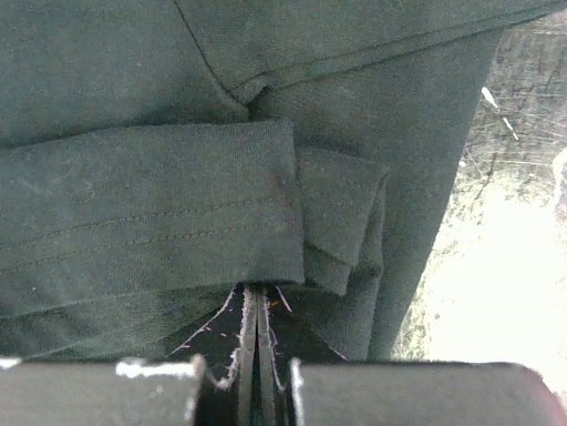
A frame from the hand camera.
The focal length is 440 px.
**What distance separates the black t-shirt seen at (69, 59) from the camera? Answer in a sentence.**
The depth at the black t-shirt seen at (69, 59) is 5.4 inches.

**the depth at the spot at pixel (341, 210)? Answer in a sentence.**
By my estimate, the spot at pixel (341, 210) is 4.9 inches from the camera.

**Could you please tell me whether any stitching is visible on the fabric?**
Yes, it is

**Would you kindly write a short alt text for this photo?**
A gripper reaches toward a dark, folded piece of clothing on a scuffed, brightly lit surface.

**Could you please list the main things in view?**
Dark folded garment, gripper, scuffed surface

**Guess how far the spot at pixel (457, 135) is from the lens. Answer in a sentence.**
Seen from the camera, the spot at pixel (457, 135) lies at a depth of 5.6 inches.

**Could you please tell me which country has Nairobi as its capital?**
Kenya

